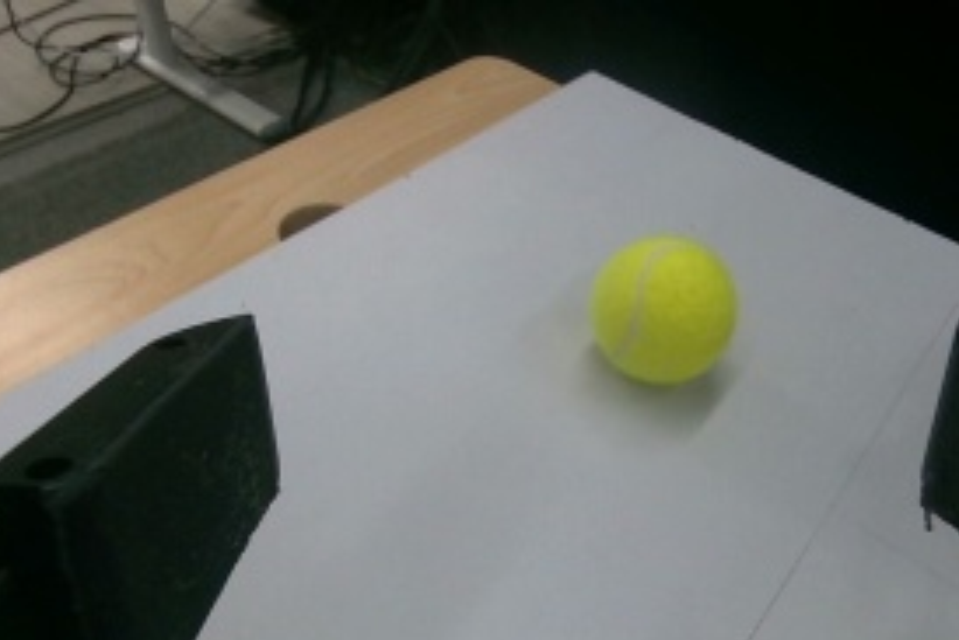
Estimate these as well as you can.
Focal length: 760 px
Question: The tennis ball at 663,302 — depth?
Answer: About 31.9 cm from the camera.

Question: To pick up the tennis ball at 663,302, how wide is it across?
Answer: Around 6.4 cm across.

